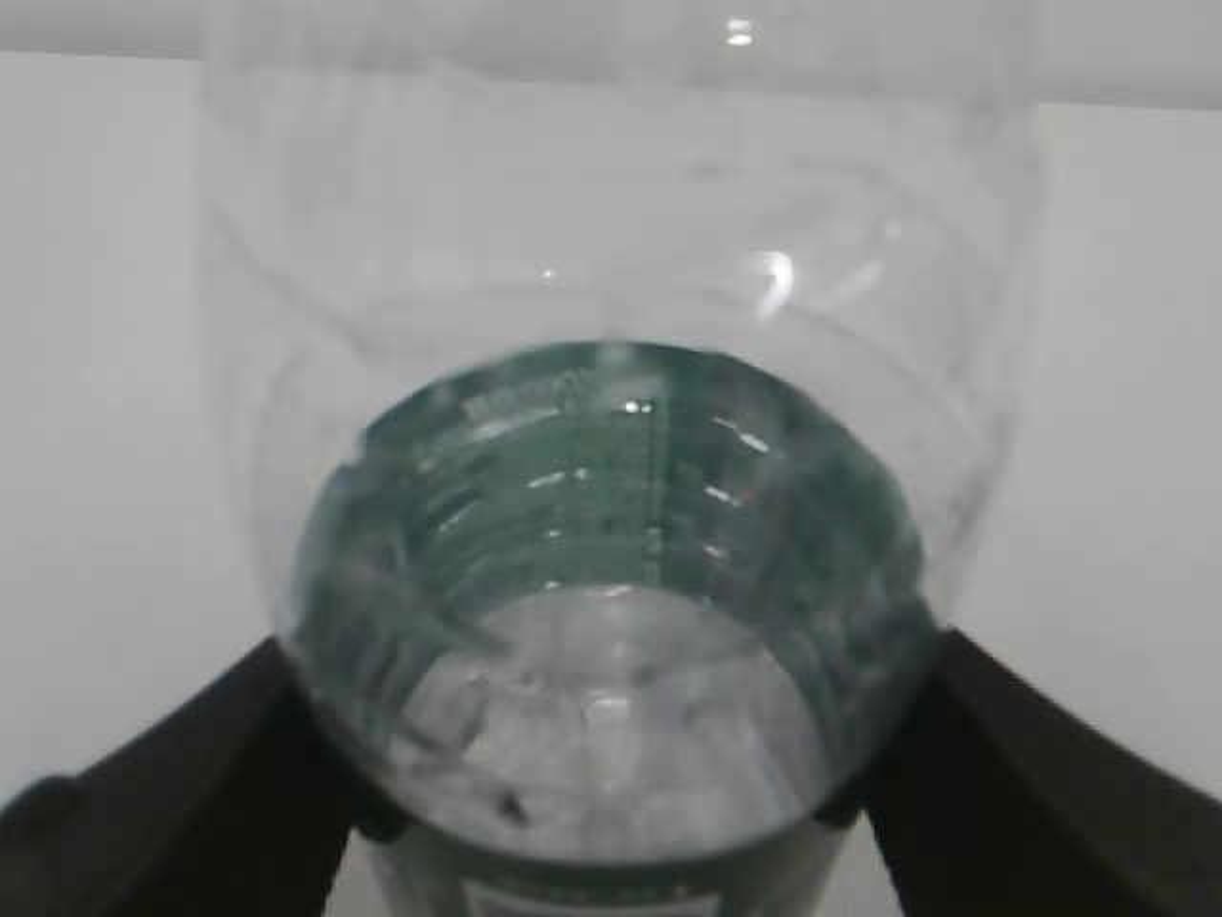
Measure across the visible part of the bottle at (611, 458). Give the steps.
Actual size ≈ 17.7 cm
Endpoints: (226, 458), (1003, 458)
Size in the image = 1003 - 226 = 777 px
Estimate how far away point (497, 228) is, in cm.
28.1
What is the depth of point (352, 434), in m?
0.218
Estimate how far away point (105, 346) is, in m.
0.241
